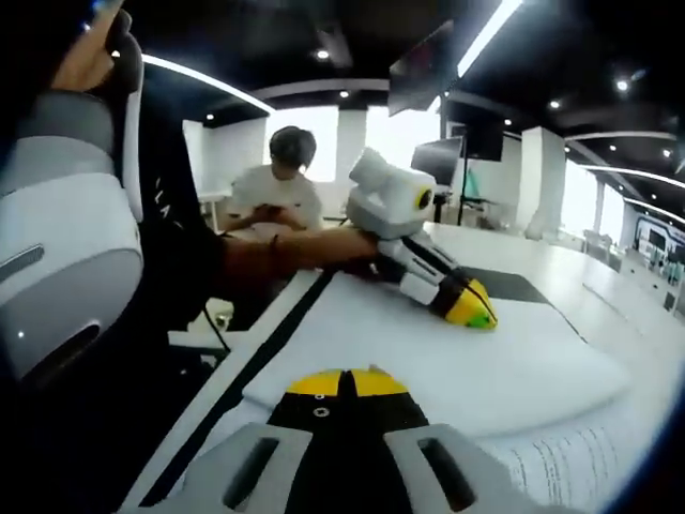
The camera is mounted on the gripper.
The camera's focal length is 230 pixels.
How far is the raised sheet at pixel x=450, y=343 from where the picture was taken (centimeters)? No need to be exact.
16 centimeters
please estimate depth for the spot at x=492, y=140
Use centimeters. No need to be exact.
144 centimeters
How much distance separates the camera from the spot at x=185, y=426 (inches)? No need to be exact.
3 inches
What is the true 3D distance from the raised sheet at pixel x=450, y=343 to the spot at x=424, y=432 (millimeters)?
125 millimeters
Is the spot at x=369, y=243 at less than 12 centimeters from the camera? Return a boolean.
false
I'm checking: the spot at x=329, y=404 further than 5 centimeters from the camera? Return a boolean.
true
